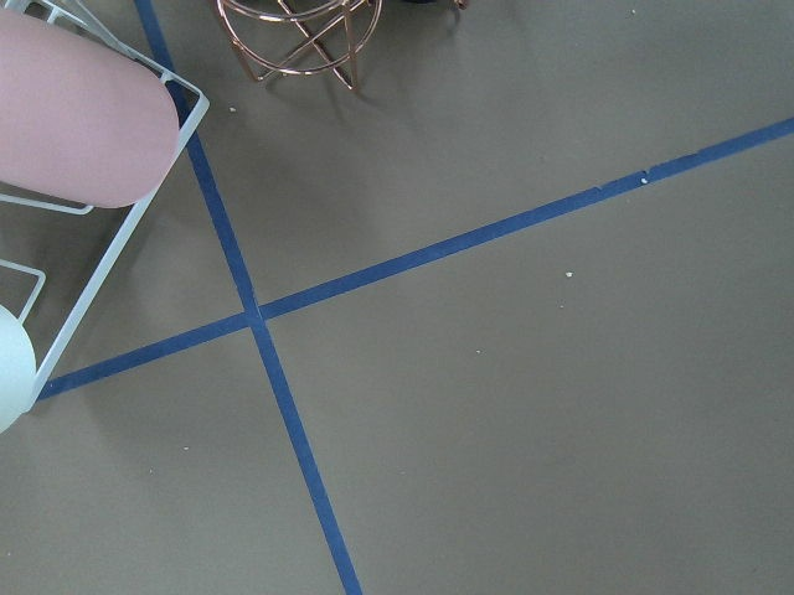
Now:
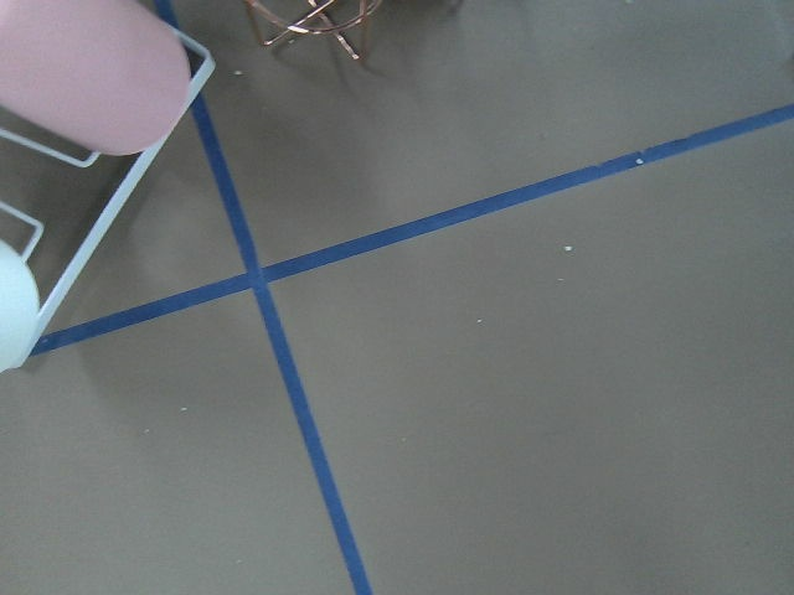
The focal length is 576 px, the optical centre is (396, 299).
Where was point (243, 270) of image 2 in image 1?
[241, 309]
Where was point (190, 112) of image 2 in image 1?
[185, 152]
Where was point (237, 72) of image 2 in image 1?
[231, 109]
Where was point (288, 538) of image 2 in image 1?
[294, 575]
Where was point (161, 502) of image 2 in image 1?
[169, 541]
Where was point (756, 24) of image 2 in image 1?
[768, 29]
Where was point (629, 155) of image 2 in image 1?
[634, 175]
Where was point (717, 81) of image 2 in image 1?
[728, 92]
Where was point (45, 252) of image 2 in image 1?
[47, 301]
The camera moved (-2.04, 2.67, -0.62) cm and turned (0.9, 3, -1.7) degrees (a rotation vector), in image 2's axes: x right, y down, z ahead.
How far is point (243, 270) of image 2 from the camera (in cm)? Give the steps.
Match in image 1: (241, 309)
Lens distortion: small
Without the rotation = (241, 309) rotated by (-0.9, -3, 1.7) degrees = (208, 313)
Disparity in y = 313 - 270 = 43 px
Pixels from centre = 313 - 299 = 14 px
Depth = (focal length · move down - pixels from centre · move ahead) / disparity = (576 · 2.67 - 14 · (-0.62)) / 43 = (1537.92 - (-8.68)) / 43 = 1546.6 / 43 = 36.0 cm
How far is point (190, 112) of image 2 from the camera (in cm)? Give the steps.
Match in image 1: (185, 152)
Lens distortion: small
Without the rotation = (185, 152) rotated by (-0.9, -3, 1.7) degrees = (155, 152)
Disparity in y = 152 - 112 = 40 px
Pixels from centre = 152 - 299 = -147 px
Depth = (focal length · move down - pixels from centre · move ahead) / disparity = (576 · 2.67 - (-147) · (-0.62)) / 40 = (1537.92 - 91.14) / 40 = 1446.78 / 40 = 36.2 cm
